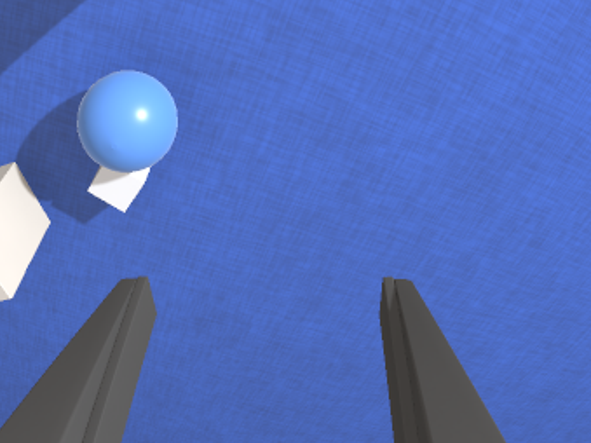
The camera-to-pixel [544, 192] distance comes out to 433 mm.
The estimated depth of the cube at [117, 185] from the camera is 387 mm.
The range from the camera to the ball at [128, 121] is 324 mm.
